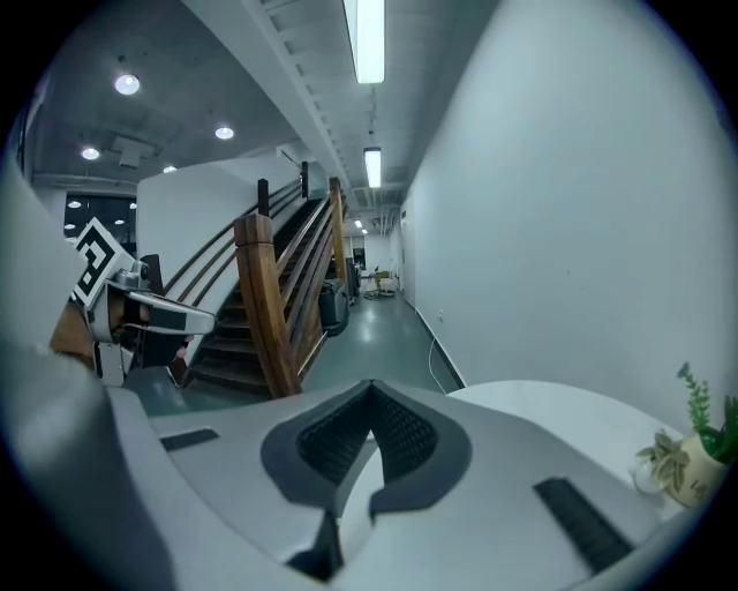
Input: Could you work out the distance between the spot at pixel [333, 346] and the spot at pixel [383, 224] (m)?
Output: Best guess: 3.497 meters.
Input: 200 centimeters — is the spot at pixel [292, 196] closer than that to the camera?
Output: No.
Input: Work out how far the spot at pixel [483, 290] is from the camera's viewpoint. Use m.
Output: The spot at pixel [483, 290] sits about 0.909 meters away.
